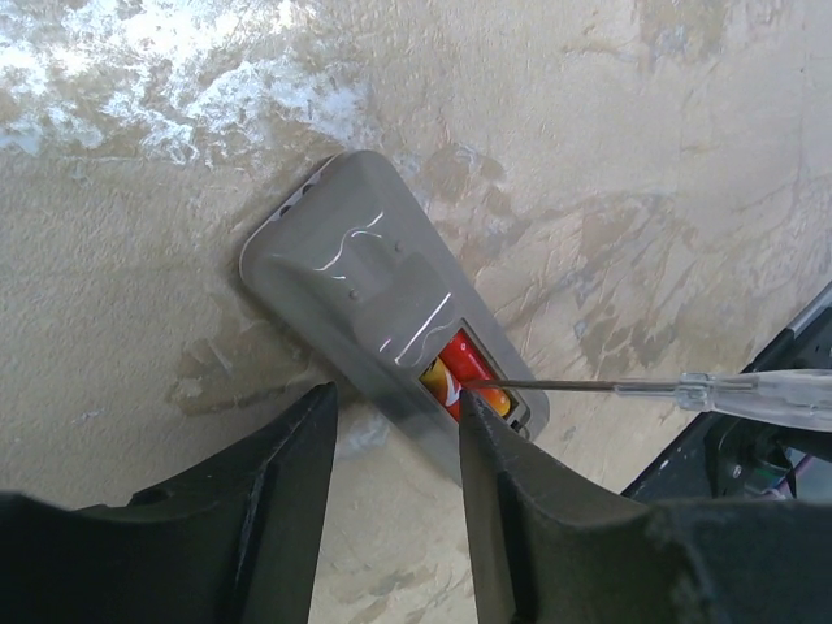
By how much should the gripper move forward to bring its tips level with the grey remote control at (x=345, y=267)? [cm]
1.3cm

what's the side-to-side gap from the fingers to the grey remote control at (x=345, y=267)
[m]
left by 0.011m

